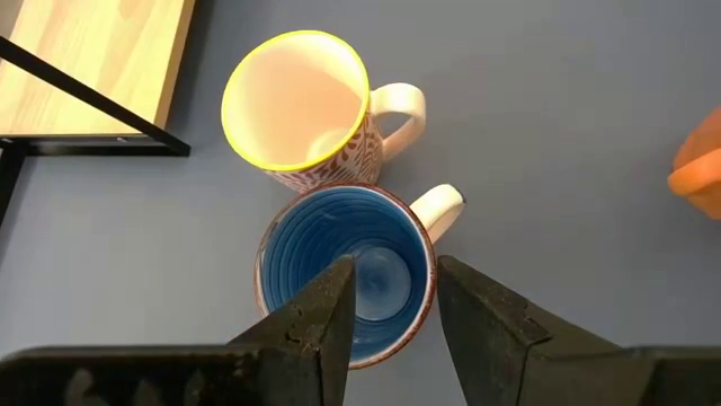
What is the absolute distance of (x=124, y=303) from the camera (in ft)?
1.025

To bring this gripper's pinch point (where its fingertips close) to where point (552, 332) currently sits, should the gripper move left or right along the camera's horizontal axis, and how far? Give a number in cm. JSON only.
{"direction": "right", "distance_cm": 2.2}

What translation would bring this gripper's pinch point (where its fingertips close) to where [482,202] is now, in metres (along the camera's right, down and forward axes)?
(0.078, -0.022, 0.160)

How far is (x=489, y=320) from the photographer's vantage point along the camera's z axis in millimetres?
71

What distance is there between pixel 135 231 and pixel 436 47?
0.312 m

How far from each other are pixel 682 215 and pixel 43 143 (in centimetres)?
56.4

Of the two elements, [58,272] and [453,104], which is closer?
[453,104]

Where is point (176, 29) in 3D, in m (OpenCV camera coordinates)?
(-0.164, -0.155, 0.317)

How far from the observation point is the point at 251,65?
20.8 centimetres

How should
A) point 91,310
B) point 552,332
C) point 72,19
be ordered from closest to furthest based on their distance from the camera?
point 552,332
point 91,310
point 72,19

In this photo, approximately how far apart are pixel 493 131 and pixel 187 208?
26.7 cm

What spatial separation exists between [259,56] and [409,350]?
0.212 metres

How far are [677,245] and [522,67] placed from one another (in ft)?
0.545

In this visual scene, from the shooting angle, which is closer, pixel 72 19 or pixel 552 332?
pixel 552 332

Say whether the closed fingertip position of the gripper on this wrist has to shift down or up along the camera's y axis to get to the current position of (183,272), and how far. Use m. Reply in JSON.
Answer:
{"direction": "down", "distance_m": 0.037}

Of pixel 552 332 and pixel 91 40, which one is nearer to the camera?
pixel 552 332

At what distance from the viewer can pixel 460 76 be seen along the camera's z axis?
0.298m

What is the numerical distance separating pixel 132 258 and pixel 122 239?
0.023 m

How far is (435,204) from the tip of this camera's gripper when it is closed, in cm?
8.6

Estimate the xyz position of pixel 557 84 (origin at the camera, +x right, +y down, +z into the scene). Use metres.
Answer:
(0.149, -0.095, 0.279)

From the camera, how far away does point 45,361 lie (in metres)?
0.035

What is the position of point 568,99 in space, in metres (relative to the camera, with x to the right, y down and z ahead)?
(0.155, -0.081, 0.274)

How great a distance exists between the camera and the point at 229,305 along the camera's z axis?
292 mm

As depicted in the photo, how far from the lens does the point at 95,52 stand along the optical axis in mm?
331

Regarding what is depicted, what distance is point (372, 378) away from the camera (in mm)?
255

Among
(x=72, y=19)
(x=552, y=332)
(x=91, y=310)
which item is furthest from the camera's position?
(x=72, y=19)

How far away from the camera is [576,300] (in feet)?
0.788
